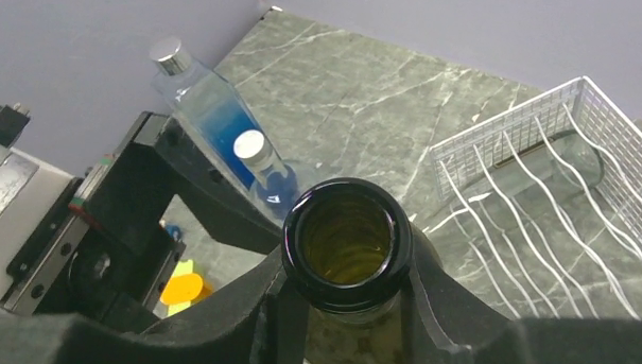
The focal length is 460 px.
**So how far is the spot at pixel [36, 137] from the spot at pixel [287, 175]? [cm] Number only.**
47.1

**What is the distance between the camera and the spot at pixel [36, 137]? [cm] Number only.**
75.7

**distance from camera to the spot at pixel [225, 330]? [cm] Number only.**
6.9

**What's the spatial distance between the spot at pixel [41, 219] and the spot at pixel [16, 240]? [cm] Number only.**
1.3

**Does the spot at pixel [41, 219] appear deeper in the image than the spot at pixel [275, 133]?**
No

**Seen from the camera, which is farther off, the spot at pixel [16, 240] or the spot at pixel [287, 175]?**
spot at pixel [287, 175]

